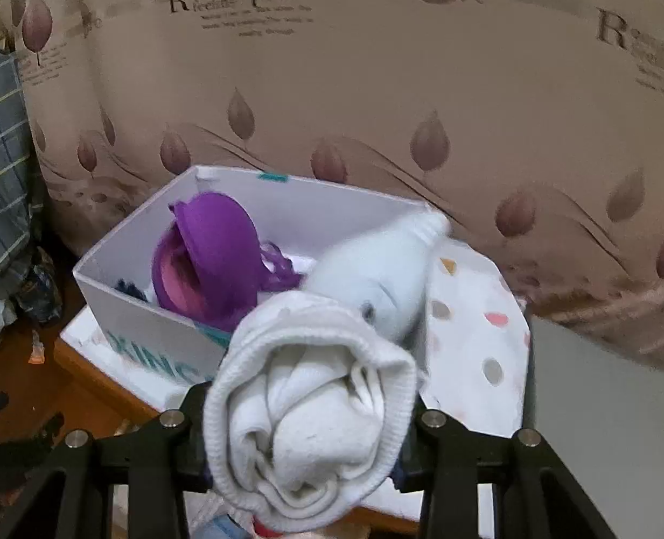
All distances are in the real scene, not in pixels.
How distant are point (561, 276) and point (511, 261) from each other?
9.4 cm

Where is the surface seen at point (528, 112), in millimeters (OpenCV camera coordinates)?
(243, -188, 320)

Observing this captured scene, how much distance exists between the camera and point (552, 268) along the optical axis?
1.472 ft

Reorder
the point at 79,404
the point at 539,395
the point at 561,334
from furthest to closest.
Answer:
the point at 79,404 > the point at 561,334 > the point at 539,395

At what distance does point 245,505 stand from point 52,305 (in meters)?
1.16

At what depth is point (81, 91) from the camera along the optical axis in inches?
18.19

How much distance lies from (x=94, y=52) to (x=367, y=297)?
0.66 metres

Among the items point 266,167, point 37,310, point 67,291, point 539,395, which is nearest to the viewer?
point 539,395

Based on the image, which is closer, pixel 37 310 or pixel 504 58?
pixel 504 58

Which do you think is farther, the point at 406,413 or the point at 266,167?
the point at 266,167

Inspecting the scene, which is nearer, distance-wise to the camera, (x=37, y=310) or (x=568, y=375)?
(x=568, y=375)

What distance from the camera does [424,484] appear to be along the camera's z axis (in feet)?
0.23

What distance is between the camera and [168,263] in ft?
0.93

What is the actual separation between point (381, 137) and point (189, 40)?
1.099ft

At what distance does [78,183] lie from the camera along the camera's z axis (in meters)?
0.62

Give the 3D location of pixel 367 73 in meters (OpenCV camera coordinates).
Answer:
(0.050, -0.251, 0.373)

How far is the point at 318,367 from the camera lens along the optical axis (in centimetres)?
7.8

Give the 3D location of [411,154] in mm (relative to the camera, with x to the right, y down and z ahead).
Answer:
(114, -160, 436)

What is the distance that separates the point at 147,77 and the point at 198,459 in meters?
0.60

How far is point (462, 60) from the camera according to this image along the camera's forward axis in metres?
0.31

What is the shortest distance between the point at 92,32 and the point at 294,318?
0.69 metres

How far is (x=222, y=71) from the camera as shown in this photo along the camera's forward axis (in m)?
0.42

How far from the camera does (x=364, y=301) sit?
218mm
